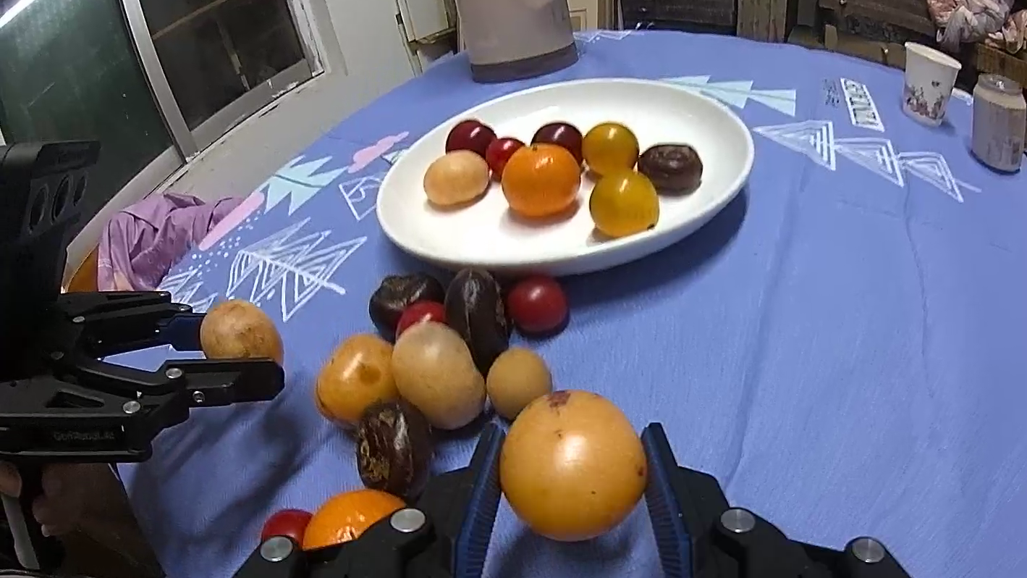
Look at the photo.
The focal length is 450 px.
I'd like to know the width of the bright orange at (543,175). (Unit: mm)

46 mm.

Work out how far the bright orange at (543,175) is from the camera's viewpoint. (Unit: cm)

24.3 cm.

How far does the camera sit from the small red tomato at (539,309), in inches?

8.0 in.

